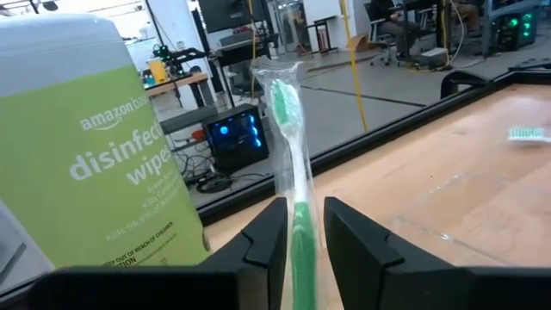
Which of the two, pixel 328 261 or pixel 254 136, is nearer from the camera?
pixel 328 261

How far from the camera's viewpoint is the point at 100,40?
0.155m

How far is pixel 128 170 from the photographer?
0.168 meters

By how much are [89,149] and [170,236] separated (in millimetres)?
79

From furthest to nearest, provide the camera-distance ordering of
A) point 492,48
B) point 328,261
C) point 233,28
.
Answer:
point 492,48 → point 233,28 → point 328,261

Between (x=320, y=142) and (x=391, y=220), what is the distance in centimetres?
233.4

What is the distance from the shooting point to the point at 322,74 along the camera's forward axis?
5.192m

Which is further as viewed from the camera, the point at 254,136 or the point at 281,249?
the point at 254,136

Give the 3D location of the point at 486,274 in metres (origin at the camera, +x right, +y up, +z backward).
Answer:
(0.027, -0.015, -0.035)

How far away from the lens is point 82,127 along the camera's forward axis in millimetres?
147

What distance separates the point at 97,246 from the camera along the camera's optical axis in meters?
0.165

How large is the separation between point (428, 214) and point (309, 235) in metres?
0.191

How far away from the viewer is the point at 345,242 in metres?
0.081

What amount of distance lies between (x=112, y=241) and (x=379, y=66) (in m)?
5.173

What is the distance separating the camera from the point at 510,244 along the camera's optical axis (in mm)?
203

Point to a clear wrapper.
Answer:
[288, 129]

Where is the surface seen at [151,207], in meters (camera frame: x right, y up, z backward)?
(-0.082, -0.032, -0.182)

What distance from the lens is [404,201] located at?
0.275 metres
